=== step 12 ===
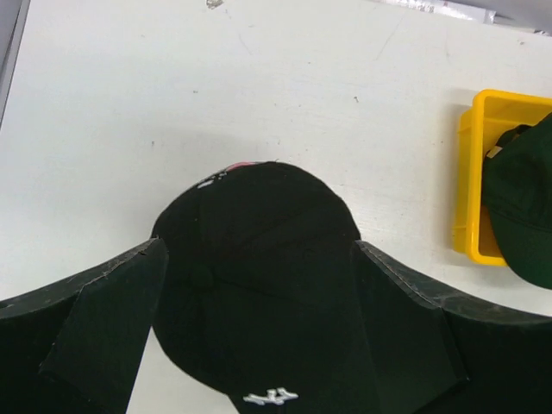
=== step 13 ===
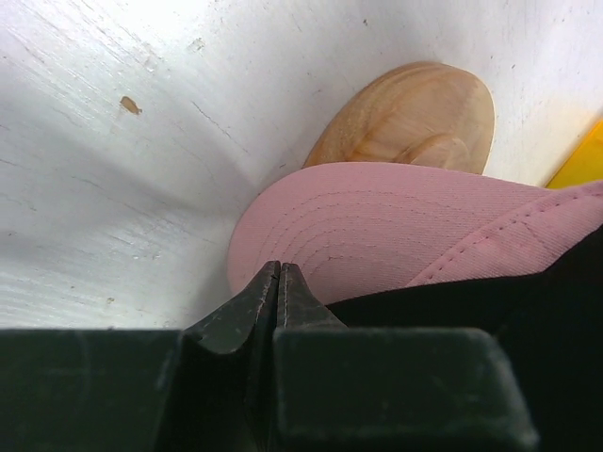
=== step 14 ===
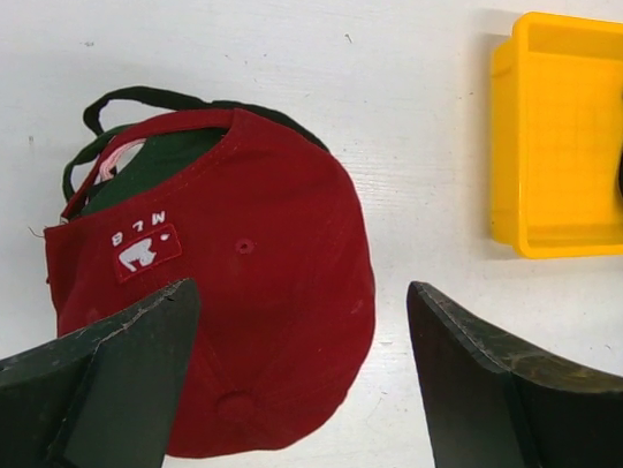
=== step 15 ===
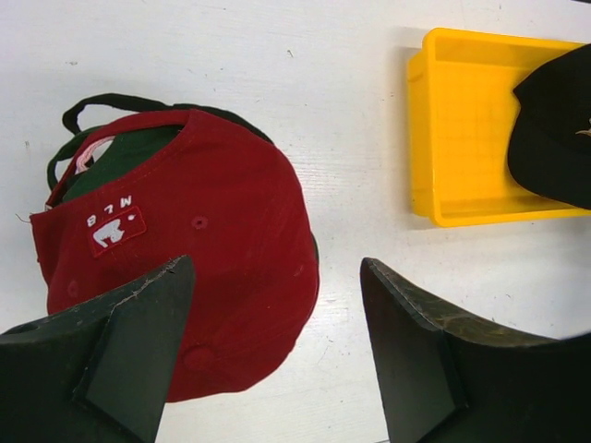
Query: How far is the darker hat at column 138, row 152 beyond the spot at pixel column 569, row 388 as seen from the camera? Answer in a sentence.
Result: Seen from the camera, the darker hat at column 138, row 152 lies further off than the spot at pixel column 569, row 388 by about 0.172 meters.
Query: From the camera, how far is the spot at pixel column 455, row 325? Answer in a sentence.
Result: The estimated depth of the spot at pixel column 455, row 325 from the camera is 0.078 meters.
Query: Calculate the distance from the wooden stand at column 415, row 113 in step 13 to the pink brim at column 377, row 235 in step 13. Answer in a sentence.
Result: The distance of the wooden stand at column 415, row 113 in step 13 from the pink brim at column 377, row 235 in step 13 is about 0.075 meters.
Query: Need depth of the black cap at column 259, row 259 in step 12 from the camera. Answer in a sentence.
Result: The z-distance from the camera to the black cap at column 259, row 259 in step 12 is 0.269 meters.
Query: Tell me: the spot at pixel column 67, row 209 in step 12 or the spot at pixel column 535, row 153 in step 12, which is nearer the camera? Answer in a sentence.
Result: Between the spot at pixel column 67, row 209 in step 12 and the spot at pixel column 535, row 153 in step 12, the one more in the foreground is the spot at pixel column 535, row 153 in step 12.
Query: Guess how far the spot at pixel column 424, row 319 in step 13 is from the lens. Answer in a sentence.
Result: From the lens, the spot at pixel column 424, row 319 in step 13 is about 0.117 meters away.
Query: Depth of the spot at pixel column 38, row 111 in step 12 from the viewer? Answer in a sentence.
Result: Measured from the camera, the spot at pixel column 38, row 111 in step 12 is 0.487 meters away.
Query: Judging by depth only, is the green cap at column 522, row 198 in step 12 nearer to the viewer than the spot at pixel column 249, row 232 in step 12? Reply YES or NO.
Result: NO
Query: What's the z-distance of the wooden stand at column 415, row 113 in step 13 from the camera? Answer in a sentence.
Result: The wooden stand at column 415, row 113 in step 13 lies at roughly 0.173 meters from the camera.
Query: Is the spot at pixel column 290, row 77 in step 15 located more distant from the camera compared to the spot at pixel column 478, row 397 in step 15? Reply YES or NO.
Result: YES
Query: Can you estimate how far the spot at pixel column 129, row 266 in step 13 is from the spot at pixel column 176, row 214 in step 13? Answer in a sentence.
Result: The 3D distance between the spot at pixel column 176, row 214 in step 13 and the spot at pixel column 129, row 266 in step 13 comes to 0.028 meters.
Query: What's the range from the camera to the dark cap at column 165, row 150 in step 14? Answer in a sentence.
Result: The dark cap at column 165, row 150 in step 14 sits 0.229 meters from the camera.
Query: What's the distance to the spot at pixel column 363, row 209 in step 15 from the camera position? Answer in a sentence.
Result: The spot at pixel column 363, row 209 in step 15 has a depth from the camera of 0.492 meters.
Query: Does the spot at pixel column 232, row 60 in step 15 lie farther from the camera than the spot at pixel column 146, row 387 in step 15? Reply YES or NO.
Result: YES
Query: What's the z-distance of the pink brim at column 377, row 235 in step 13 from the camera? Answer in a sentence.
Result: The depth at the pink brim at column 377, row 235 in step 13 is 0.132 meters.
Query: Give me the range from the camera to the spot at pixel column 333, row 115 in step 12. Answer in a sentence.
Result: By my estimate, the spot at pixel column 333, row 115 in step 12 is 0.519 meters from the camera.
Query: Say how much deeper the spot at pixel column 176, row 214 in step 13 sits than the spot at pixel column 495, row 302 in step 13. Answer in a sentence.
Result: How much farther the spot at pixel column 176, row 214 in step 13 is than the spot at pixel column 495, row 302 in step 13 from the camera: 0.047 meters.
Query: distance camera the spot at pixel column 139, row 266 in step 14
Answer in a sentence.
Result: The range from the camera to the spot at pixel column 139, row 266 in step 14 is 0.203 meters.
